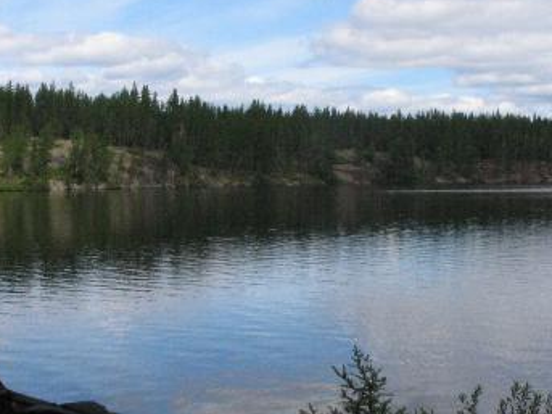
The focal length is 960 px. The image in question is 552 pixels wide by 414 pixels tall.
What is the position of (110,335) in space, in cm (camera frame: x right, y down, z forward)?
(-534, 415, 3070)

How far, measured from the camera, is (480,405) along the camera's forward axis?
21.5m

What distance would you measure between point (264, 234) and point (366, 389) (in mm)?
55391

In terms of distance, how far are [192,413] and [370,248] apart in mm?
38785

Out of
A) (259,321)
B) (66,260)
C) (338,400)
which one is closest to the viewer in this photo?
(338,400)

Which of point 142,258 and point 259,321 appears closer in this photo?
point 259,321

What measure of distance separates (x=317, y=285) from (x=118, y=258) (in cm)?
1547

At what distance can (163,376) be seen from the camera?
2495 centimetres

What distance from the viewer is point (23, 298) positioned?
38332mm

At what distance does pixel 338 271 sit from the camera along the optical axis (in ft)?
157

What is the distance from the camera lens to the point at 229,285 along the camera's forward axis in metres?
42.4

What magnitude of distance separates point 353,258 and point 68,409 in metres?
47.7

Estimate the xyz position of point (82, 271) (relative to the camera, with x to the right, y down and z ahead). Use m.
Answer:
(-9.67, 3.23, 47.57)

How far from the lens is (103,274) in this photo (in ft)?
153

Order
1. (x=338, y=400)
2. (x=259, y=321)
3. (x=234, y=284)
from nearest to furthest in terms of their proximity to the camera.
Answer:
(x=338, y=400)
(x=259, y=321)
(x=234, y=284)

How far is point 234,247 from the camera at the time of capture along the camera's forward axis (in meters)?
60.3

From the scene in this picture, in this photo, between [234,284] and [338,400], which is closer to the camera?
[338,400]

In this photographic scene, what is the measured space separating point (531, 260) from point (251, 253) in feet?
51.8

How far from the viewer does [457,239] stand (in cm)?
6420

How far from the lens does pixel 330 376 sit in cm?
2508

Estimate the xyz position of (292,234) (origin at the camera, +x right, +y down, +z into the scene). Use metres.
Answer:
(1.16, 2.02, 70.37)

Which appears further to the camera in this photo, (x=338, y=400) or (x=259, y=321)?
(x=259, y=321)

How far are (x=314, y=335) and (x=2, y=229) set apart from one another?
50.8m
